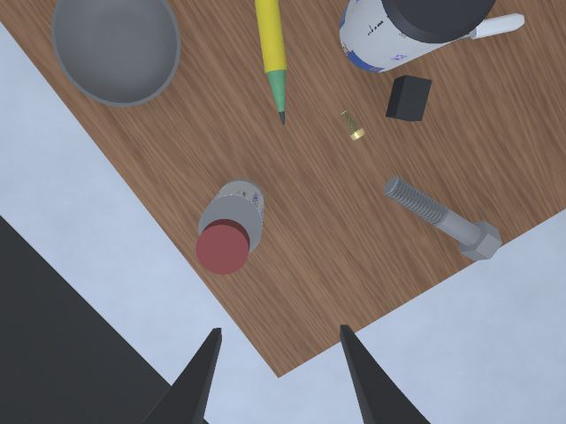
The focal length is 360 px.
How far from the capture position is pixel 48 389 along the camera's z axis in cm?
122.5

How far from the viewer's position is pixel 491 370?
0.391 meters

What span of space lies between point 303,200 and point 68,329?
116.4cm

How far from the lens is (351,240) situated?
13.73 inches

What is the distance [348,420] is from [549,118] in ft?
1.192

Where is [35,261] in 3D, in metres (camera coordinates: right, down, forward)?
(-0.759, 0.153, 1.117)

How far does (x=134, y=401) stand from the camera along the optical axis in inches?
49.05

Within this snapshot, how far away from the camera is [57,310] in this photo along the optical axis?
3.797 feet

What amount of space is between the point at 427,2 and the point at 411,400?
1.258 feet

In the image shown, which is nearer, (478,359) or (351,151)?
(351,151)

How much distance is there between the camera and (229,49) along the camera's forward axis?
0.305m

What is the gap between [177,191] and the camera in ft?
1.090

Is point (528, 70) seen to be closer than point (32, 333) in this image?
Yes

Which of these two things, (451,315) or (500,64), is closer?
(500,64)

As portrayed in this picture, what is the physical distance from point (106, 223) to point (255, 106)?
17.6cm

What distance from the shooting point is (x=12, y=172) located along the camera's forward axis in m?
0.326

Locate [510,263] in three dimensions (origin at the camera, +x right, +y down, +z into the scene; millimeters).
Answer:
(227, 52, 362)

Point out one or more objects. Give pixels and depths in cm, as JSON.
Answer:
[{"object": "block", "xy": [409, 98], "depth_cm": 29.2}, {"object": "bottle", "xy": [231, 227], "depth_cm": 20.3}, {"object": "marker", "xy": [272, 49], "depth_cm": 28.9}, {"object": "can", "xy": [404, 28], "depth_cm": 19.5}, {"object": "plug", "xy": [496, 26], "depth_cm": 29.7}, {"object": "bolt", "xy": [352, 125], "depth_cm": 31.4}]
